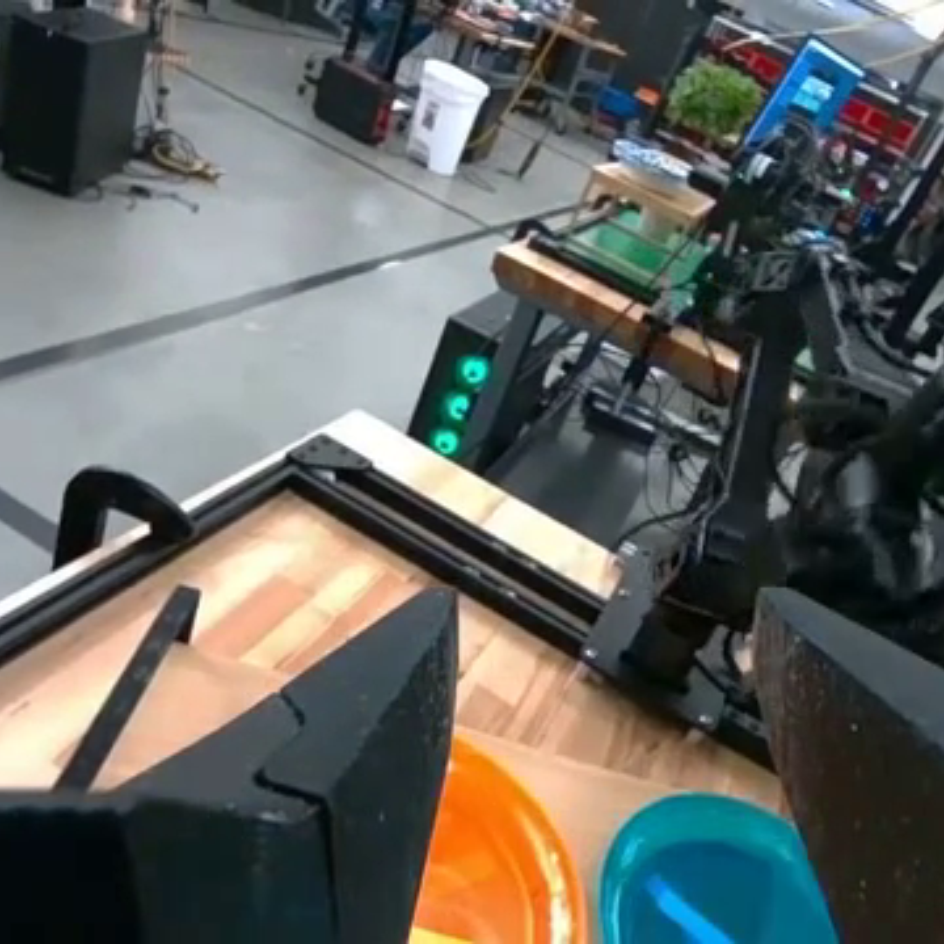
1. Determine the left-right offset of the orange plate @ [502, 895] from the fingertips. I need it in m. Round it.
0.03 to the left
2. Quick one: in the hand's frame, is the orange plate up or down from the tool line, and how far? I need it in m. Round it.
0.22 down
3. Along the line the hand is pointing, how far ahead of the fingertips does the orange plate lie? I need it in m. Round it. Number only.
0.17
